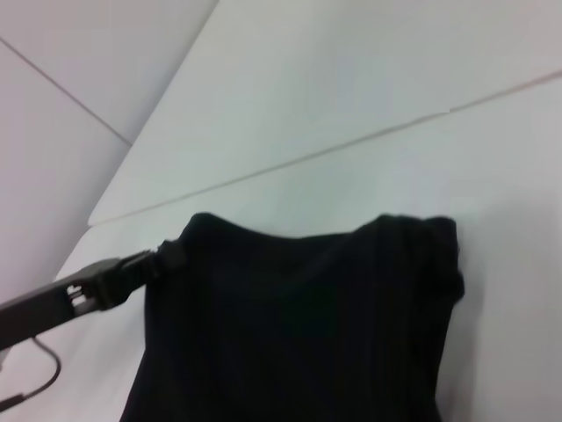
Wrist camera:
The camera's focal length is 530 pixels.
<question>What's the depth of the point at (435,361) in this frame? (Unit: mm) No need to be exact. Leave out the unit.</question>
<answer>274</answer>
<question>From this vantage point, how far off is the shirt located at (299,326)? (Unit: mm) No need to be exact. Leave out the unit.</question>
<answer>337</answer>
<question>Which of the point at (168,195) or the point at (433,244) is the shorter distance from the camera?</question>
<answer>point at (433,244)</answer>
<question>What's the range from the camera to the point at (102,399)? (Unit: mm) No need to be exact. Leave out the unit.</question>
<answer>480</answer>
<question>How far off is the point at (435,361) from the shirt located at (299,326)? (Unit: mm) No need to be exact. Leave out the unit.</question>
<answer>93</answer>
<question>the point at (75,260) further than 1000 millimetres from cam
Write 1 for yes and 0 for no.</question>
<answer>0</answer>
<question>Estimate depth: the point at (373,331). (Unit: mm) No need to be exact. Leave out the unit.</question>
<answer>292</answer>
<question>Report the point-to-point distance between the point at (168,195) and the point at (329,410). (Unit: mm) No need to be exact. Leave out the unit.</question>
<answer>436</answer>
